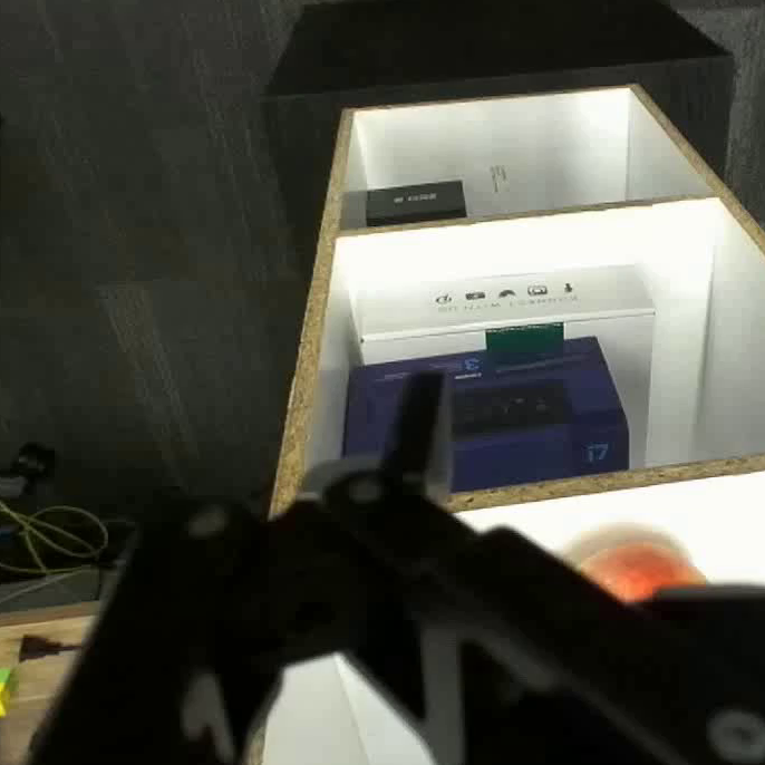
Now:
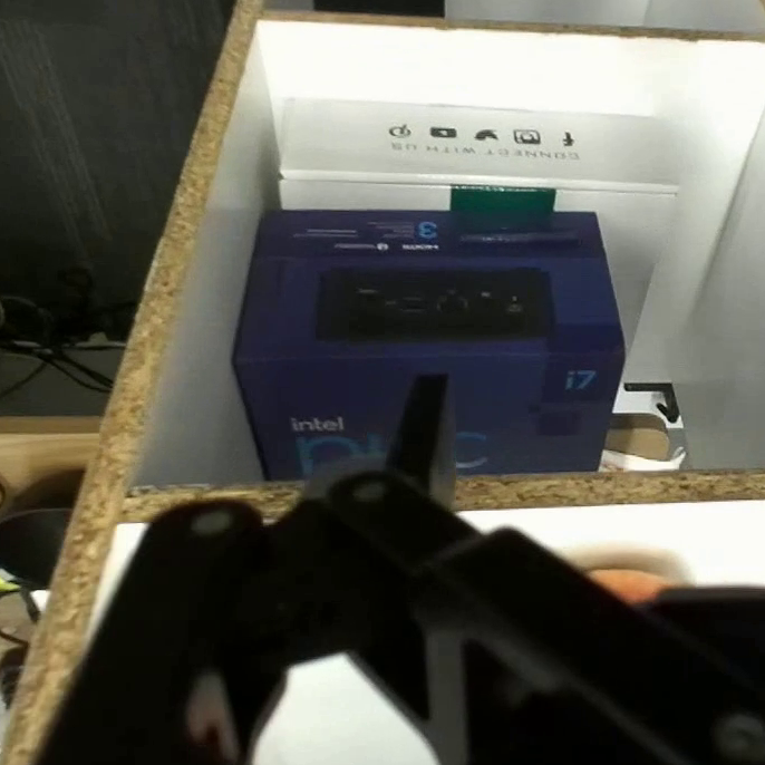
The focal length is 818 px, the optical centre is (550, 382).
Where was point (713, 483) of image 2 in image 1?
[681, 471]
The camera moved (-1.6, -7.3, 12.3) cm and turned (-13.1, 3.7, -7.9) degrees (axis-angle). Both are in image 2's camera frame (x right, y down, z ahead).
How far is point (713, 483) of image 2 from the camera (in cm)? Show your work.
In image 1: (681, 471)
Lens distortion: small
With the camera's turn undone = (681, 471) rotated by (13.1, -3.7, 7.9) degrees = (627, 297)
Shift in y = 297 - 483 = -186 px
Pixels from centre = 297 - 382 = -85 px
Depth = (focal length · move down - pixels from centre · move ahead) / shift = (818 · (-7.3) - (-85) · 12.3) / (-186) = (-5971.4 - (-1045.5)) / (-186) = -4925.9 / (-186) = 26.5 cm
